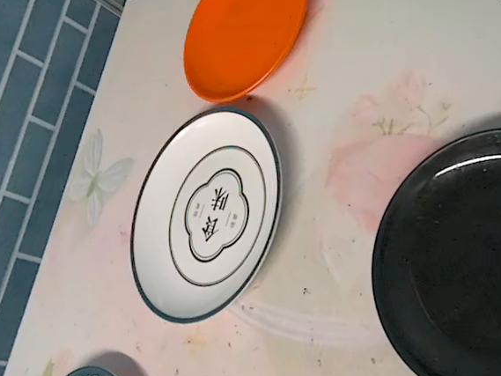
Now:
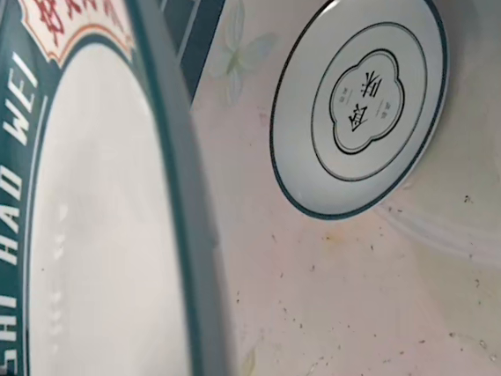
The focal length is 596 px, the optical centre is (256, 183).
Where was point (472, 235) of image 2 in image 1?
[311, 322]
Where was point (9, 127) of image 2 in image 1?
moved
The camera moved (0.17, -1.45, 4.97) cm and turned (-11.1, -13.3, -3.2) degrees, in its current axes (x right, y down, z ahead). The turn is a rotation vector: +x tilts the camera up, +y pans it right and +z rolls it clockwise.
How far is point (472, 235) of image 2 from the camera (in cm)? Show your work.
In image 1: (311, 322)
Lens distortion: small, but non-square pixels can throw off triangulation
Depth by eye: about 37.1 cm
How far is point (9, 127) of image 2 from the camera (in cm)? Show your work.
In image 1: it moved, so can't triangulate
Depth by eye: about 16.8 cm
